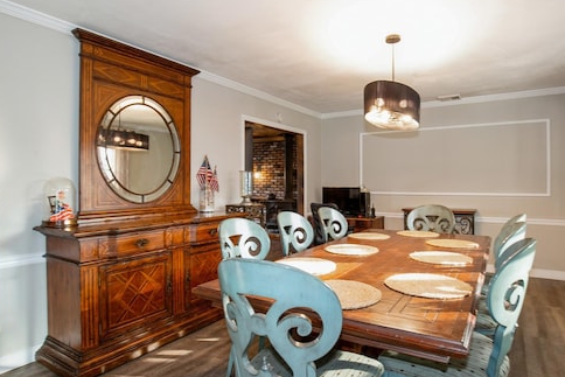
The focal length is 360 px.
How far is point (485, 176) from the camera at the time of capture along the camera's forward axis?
4914mm

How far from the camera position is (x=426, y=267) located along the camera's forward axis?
1.96 m

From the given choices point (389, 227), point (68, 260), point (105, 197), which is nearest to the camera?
point (68, 260)

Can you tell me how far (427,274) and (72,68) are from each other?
284cm

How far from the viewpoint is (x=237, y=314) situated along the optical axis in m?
1.24

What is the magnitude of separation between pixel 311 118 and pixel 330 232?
298 centimetres

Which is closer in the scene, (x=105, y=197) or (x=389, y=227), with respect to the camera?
(x=105, y=197)

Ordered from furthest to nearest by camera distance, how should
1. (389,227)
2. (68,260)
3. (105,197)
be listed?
(389,227) → (105,197) → (68,260)

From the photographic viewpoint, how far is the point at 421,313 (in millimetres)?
1308

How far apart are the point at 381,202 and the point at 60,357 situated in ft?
14.9

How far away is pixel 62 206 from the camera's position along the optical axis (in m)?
2.52

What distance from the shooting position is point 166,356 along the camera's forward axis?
2.67 m

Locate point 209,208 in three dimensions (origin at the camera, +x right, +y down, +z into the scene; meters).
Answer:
(-0.74, 0.20, 3.67)

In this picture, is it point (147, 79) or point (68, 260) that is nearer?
point (68, 260)

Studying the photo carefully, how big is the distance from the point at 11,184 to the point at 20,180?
6 cm

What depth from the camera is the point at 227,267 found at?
1.18m

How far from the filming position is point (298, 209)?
19.2ft

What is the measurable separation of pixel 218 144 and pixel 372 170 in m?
2.79

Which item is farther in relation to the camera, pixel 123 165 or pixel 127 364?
pixel 123 165

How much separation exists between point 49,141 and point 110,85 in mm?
641

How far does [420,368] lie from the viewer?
1555 mm

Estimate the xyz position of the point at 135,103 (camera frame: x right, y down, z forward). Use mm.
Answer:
(-1262, -739, 3110)

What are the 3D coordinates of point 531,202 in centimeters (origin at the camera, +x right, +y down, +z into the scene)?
(328, 18, 463)
